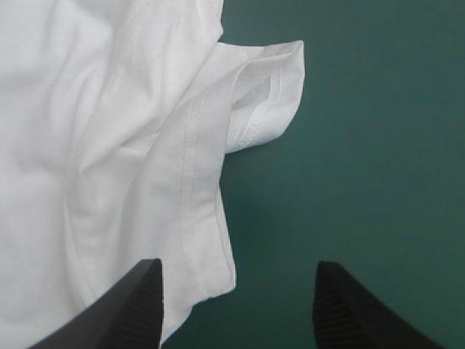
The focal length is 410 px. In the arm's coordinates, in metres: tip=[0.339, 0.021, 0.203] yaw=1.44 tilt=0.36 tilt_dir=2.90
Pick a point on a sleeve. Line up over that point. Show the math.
Sleeve: at (259, 91)
Going straight down, the gripper lands at: (227, 234)
Error right in the image ≈ 0.017 m
Error up in the image ≈ 0.085 m
Image right, in the arm's axes = (cos(yaw), sin(yaw)) = (cos(1.44), sin(1.44)) = (0.130, 0.991)
Image up, in the arm's axes = (-sin(yaw), cos(yaw)) = (-0.991, 0.130)
Move = error right * image right + error up * image up = 0.017 * (0.130, 0.991) + 0.085 * (-0.991, 0.130) = (-0.082, 0.028) m
Goal = tip + move = (0.339, 0.021) + (-0.082, 0.028) = (0.257, 0.049) m
Distance to move = sqrt((-0.082)^2 + 0.028^2) = 0.087 m
Lined up already (within 0.02 m)? 0.087 >= 0.02, so no
